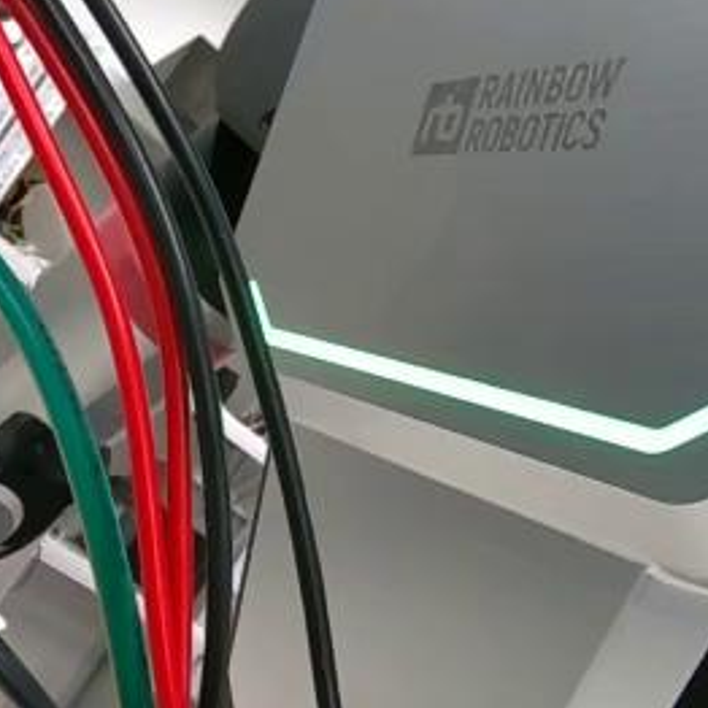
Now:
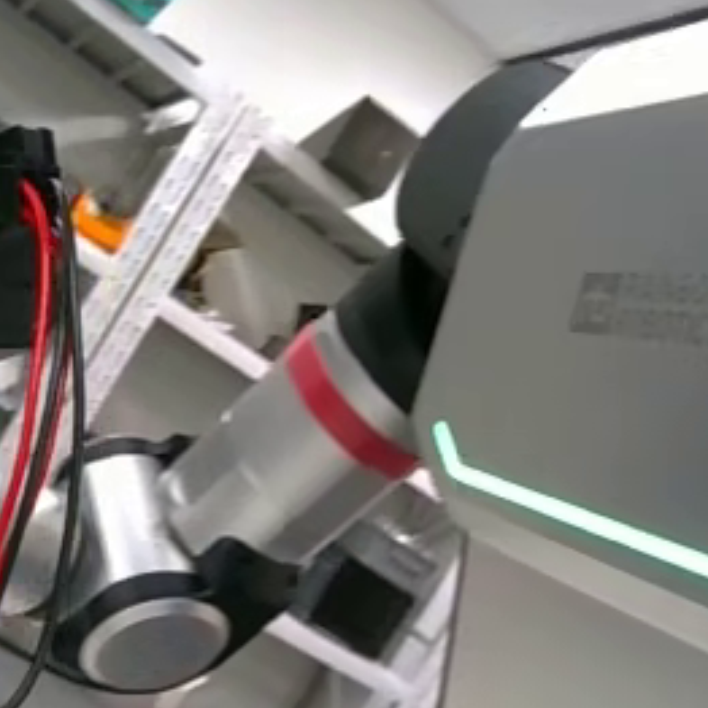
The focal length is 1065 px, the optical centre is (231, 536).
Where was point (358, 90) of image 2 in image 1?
[191, 28]
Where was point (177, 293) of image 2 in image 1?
out of view
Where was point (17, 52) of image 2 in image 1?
out of view
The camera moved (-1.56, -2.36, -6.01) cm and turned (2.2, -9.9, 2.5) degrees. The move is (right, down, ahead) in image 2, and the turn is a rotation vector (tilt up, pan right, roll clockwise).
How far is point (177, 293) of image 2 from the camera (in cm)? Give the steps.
Match in image 1: out of view, so can't triangulate
Estimated depth ≈ 291.2 cm
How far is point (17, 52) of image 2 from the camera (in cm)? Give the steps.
Match in image 1: out of view, so can't triangulate
Estimated depth ≈ 293.9 cm
